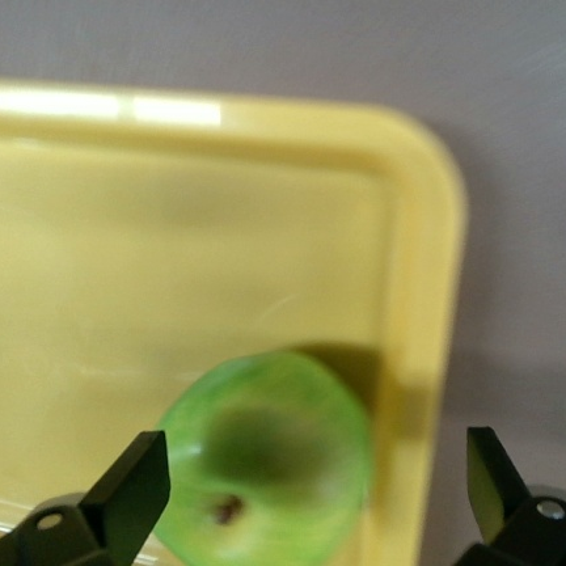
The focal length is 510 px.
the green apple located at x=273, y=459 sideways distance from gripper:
14 mm to the left
